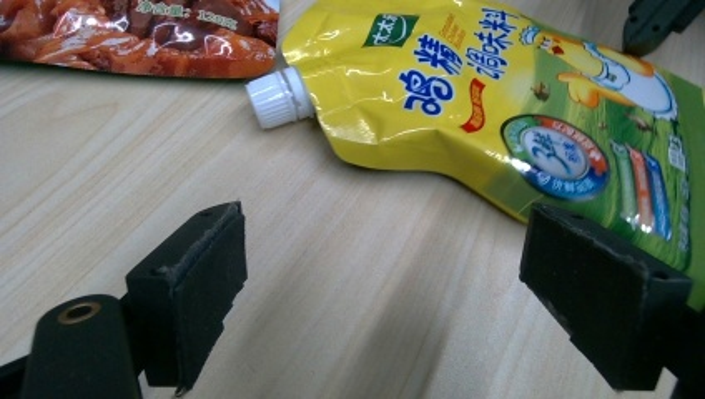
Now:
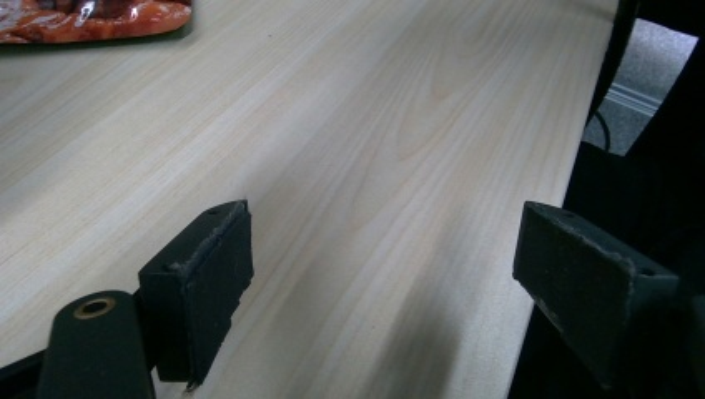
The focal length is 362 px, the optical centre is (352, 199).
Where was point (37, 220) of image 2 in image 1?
hidden
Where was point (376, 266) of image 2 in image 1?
[521, 340]
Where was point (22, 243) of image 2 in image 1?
hidden
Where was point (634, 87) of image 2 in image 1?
hidden
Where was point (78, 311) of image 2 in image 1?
on the gripper
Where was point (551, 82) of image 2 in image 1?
hidden
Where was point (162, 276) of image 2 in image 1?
on the gripper
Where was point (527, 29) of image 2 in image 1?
hidden
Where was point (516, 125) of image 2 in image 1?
hidden
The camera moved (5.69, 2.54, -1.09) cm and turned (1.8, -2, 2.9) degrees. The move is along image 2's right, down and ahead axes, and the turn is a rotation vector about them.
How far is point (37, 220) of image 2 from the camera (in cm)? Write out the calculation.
Match in image 1: hidden, so can't triangulate
Depth ≈ 13.1 cm
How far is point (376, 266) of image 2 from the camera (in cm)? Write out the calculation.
Match in image 1: (521, 340)
Lens distortion: small
With the camera's turn undone = (521, 340) rotated by (-1.8, 2, -2.9) degrees = (546, 347)
Shift in x = 546 − 376 = 170 px
Pixels from centre = 546 − 352 = 194 px
Depth = (focal length × move right − pixels from centre × move ahead) / shift = (362 × 5.69 − 194 × (-1.09)) / 170 = (2059.78 − (-211.46)) / 170 = 2271.24 / 170 = 13.4 cm
